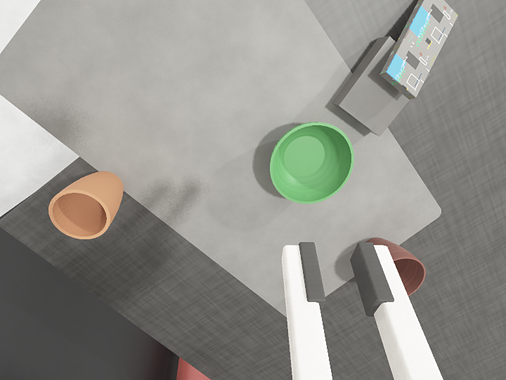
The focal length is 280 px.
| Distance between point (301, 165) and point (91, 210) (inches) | 9.6 |
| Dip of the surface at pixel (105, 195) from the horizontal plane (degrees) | 88 |
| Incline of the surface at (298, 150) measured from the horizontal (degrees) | 0 |
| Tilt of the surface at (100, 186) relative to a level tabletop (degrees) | 87 |
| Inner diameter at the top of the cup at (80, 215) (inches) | 1.9 |
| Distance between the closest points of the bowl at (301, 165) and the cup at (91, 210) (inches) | 6.4 |
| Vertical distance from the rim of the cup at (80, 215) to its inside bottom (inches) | 2.4 |
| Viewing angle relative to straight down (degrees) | 25 |
